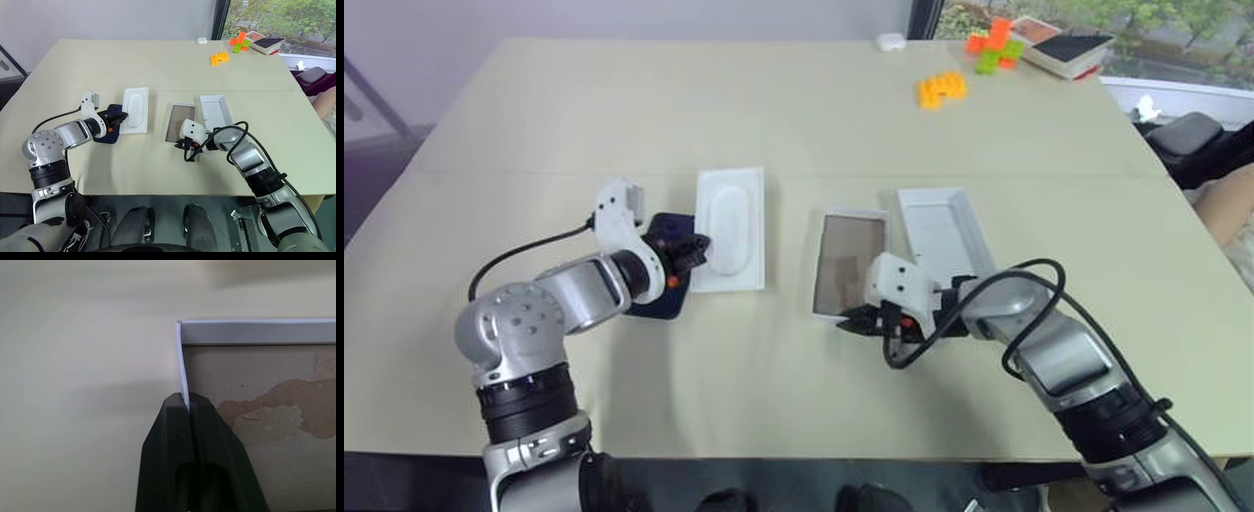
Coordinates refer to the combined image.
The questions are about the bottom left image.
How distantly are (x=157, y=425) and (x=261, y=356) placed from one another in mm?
75

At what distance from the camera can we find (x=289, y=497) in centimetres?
9.3

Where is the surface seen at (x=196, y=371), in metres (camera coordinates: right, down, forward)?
(0.016, -0.007, 0.110)

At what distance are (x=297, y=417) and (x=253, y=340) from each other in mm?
46

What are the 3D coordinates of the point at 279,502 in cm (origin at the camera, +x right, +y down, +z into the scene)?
(5.1, 5.3, 9.2)

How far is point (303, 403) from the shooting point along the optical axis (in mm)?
107

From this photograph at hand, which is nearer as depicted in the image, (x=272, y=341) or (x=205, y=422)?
(x=205, y=422)

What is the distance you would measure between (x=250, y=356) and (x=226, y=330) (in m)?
0.02

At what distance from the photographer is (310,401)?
0.11 m

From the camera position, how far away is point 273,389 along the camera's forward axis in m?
0.11

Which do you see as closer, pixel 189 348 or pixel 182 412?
pixel 182 412

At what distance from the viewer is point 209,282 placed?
0.433 ft

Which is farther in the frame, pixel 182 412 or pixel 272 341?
pixel 272 341

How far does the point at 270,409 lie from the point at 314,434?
0.083 feet

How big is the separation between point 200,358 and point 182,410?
45mm

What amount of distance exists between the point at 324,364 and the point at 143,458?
113 millimetres

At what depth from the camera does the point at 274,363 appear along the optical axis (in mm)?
112

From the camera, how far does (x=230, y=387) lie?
106 mm

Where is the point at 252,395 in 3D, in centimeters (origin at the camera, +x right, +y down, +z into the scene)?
(4.4, 0.5, 10.6)

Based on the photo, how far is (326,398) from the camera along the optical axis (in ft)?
0.36

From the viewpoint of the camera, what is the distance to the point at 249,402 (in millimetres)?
105
